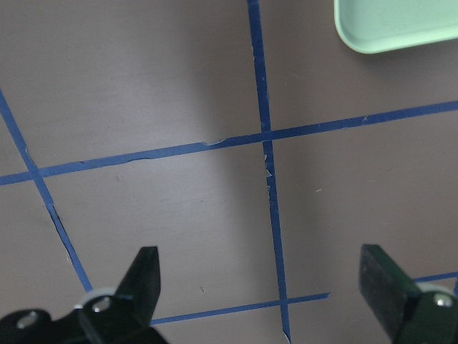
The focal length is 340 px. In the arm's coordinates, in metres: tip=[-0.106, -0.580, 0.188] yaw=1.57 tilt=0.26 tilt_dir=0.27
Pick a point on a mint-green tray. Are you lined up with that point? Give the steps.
Mint-green tray: at (371, 26)
Going straight down, the gripper lands at: (236, 125)
Error right in the image: about 0.122 m
Error up in the image: about 0.087 m
Image right, in the arm's axes = (cos(yaw), sin(yaw)) = (cos(1.57), sin(1.57)) = (0.001, 1.000)
Image up, in the arm's axes = (-sin(yaw), cos(yaw)) = (-1.000, 0.001)
Move = error right * image right + error up * image up = 0.122 * (0.001, 1.000) + 0.087 * (-1.000, 0.001) = (-0.087, 0.122) m
Target = tip + move = (-0.106, -0.580) + (-0.087, 0.122) = (-0.193, -0.458) m
Distance to move = sqrt((-0.087)^2 + 0.122^2) = 0.150 m
Lined up (within 0.02 m)? 0.150 >= 0.02, so no
